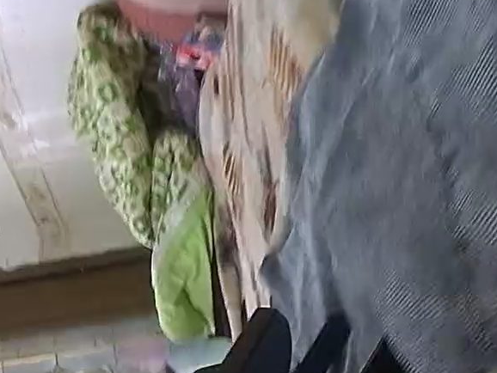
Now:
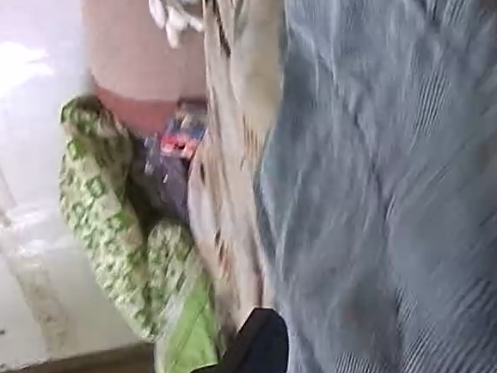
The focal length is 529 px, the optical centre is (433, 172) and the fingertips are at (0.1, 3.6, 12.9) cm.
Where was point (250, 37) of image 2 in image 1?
out of view
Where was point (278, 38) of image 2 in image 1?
out of view
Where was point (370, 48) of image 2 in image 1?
[438, 17]
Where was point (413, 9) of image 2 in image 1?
out of view
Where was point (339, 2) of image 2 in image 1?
out of view
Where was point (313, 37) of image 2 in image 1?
out of view
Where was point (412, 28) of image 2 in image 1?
[487, 12]
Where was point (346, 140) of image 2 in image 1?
[398, 88]
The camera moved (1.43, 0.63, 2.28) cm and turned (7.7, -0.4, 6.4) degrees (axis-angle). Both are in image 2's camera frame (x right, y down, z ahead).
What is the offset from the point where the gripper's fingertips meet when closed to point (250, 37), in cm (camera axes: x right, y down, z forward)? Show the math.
Match in image 1: out of view, so can't triangulate
Depth by eye ≈ 25.1 cm
Right of the camera ≈ -9.3 cm
Down from the camera ≈ -6.9 cm
Offset = (right, down, depth) − fingertips = (-9.3, -6.9, 25.1) − (0.1, 3.6, 12.9) = (-9.4, -10.5, 12.2) cm
Between the fingers? no
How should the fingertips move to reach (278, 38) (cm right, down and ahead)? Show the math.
Match in image 1: out of view, so can't triangulate
Depth by eye ≈ 24.1 cm
Right of the camera ≈ -7.5 cm
Down from the camera ≈ -6.5 cm
Offset = (right, down, depth) − fingertips = (-7.5, -6.5, 24.1) − (0.1, 3.6, 12.9) = (-7.6, -10.1, 11.2) cm
Between the fingers? no
